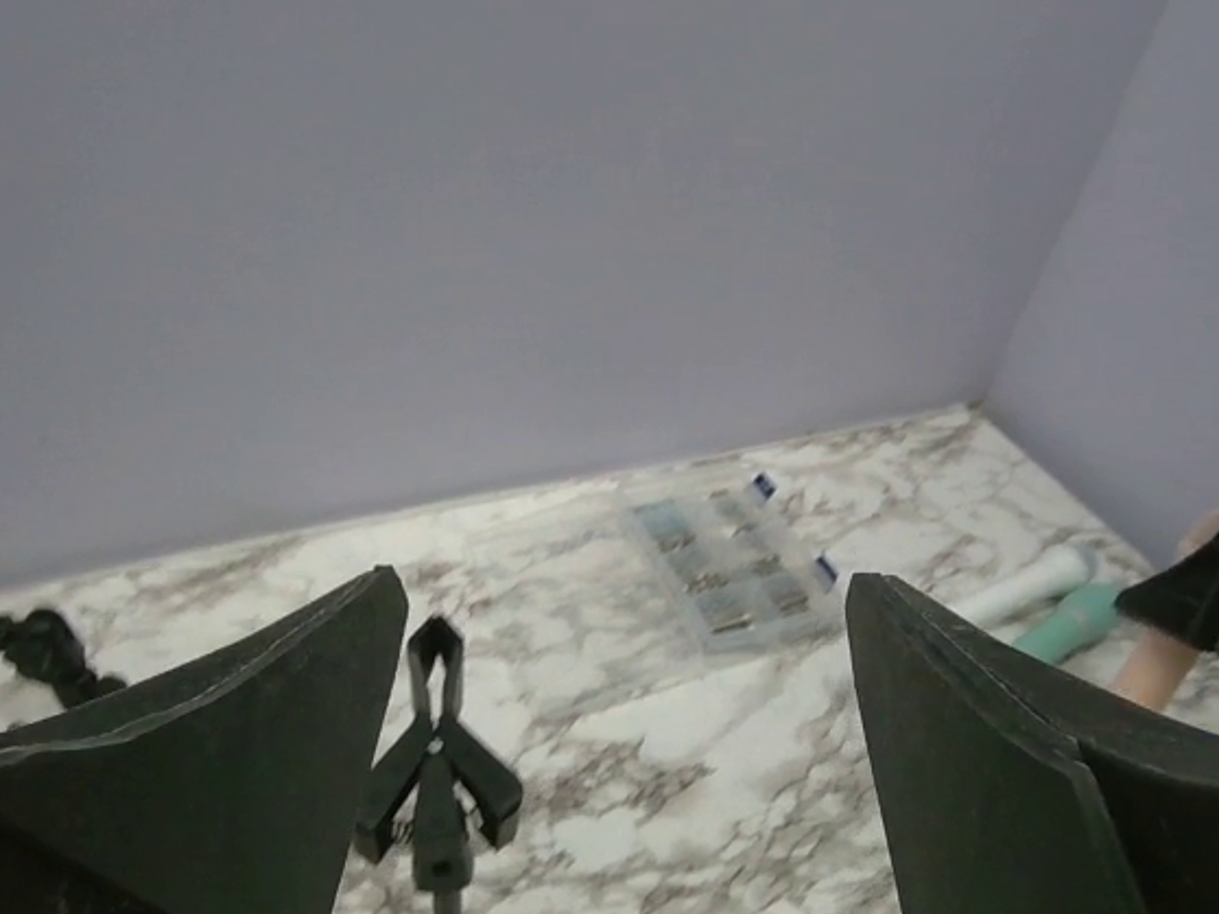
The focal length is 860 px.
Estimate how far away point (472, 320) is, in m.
0.691
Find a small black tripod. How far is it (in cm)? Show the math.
Location: (42, 648)
Endpoints: (25, 677), (58, 613)
Size in the image = √((58 - 25)² + (677 - 613)²) = 72 px
True size ≈ 3.2 cm
Depth = focal length · true size / size in the image = 860 · 3.2 / 72 = 38.2 cm
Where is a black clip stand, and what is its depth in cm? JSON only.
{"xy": [435, 757], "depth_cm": 26.2}
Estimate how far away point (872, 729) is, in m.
0.136
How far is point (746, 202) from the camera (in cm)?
73.3
